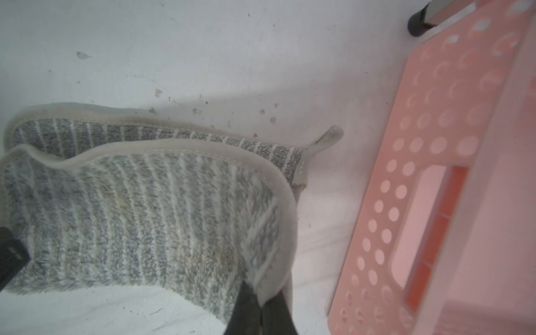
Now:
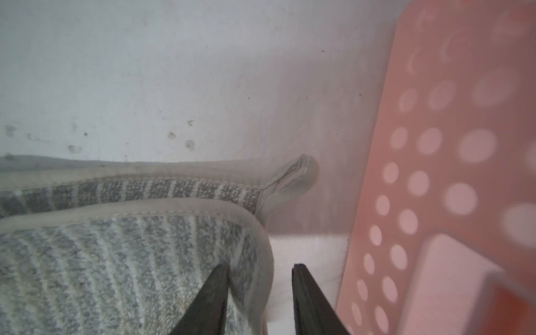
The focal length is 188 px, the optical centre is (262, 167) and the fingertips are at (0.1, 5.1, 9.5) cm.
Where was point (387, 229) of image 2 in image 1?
[394, 178]
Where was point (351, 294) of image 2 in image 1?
[363, 232]
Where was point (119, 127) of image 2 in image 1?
[229, 101]
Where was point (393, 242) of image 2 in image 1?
[398, 184]
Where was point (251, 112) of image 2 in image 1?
[316, 104]
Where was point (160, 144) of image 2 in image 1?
[253, 117]
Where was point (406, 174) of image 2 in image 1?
[409, 141]
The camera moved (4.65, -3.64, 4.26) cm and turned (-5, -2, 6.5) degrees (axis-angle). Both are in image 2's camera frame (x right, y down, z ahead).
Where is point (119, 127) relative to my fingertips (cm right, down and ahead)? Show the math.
Match in image 1: (229, 101)
Lens distortion: small
With the camera's turn undone = (229, 101) rotated by (5, 2, -6.5) degrees = (226, 86)
Parallax in x = 226 - 119 = 107 px
Pixels from centre = 226 - 262 = -36 px
Depth = (focal length * move right - pixels from centre * move ahead) / parallax = (188 * 4.65 - (-36) * 4.26) / 107 = (874.2 - (-153.36)) / 107 = 1027.56 / 107 = 9.6 cm
Right of the camera ≈ -7.4 cm
Down from the camera ≈ -1.9 cm
From the fingertips = (right, down, depth) - fingertips = (-7.4, -1.9, 9.6) - (0.1, 5.1, 9.5) = (-7.5, -7.0, 0.1) cm
Is that point where the fingertips would close? no
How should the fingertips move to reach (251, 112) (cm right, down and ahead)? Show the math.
Match in image 1: (316, 104)
Lens distortion: small
With the camera's turn undone = (316, 104) rotated by (5, 2, -6.5) degrees = (316, 78)
Parallax in x = 316 - 251 = 65 px
Pixels from centre = 316 - 262 = 54 px
Depth = (focal length * move right - pixels from centre * move ahead) / parallax = (188 * 4.65 - 54 * 4.26) / 65 = (874.2 - 230.04) / 65 = 644.16 / 65 = 9.9 cm
Right of the camera ≈ -0.6 cm
Down from the camera ≈ -2.7 cm
From the fingertips = (right, down, depth) - fingertips = (-0.6, -2.7, 9.9) - (0.1, 5.1, 9.5) = (-0.7, -7.8, 0.4) cm
Is that point where the fingertips would close? no
